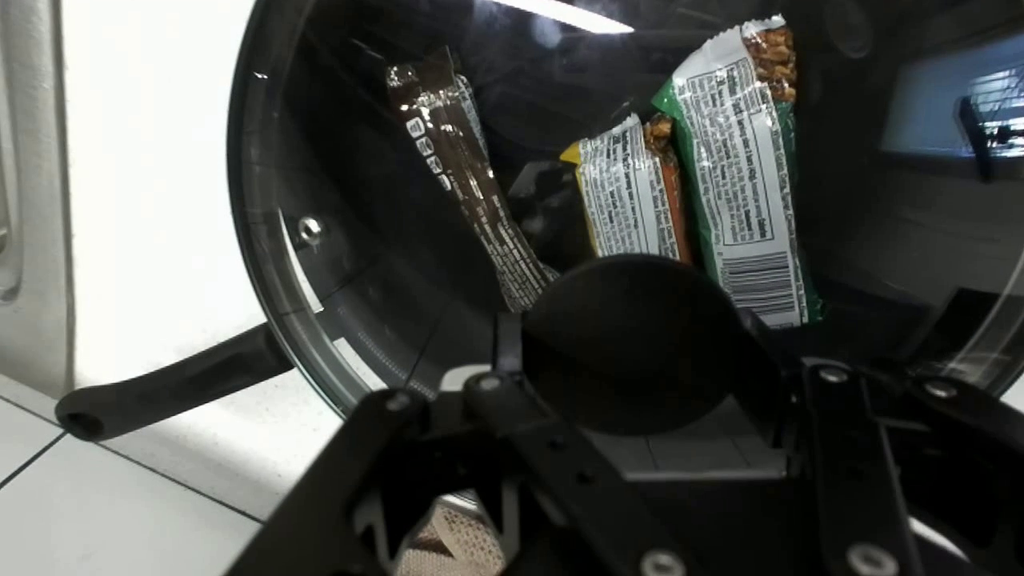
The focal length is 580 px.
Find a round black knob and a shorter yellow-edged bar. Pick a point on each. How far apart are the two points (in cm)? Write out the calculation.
Round black knob: at (628, 340), depth ≈ 15.4 cm
Shorter yellow-edged bar: at (628, 192), depth ≈ 23.7 cm
Difference across the image ≈ 5.4 cm
Depth difference = 23.7 - 15.4 = 8.3 cm
Distance = sqrt(difference across the image^2 + depth difference^2) = sqrt(5.4^2 + 8.3^2) = 9.9 cm
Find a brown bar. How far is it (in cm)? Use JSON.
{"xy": [480, 192], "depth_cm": 24.9}
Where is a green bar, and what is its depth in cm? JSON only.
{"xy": [744, 169], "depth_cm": 22.2}
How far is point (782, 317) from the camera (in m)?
0.251
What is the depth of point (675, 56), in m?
0.235
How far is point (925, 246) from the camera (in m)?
0.242
